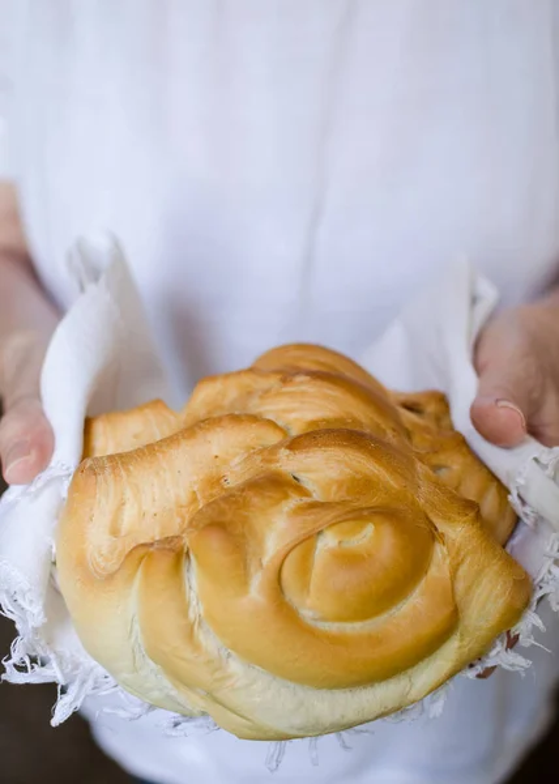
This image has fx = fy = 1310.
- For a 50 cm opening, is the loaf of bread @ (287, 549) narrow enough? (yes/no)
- yes
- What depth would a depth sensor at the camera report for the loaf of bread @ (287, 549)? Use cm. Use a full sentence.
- By my estimate, the loaf of bread @ (287, 549) is 65.3 cm from the camera.
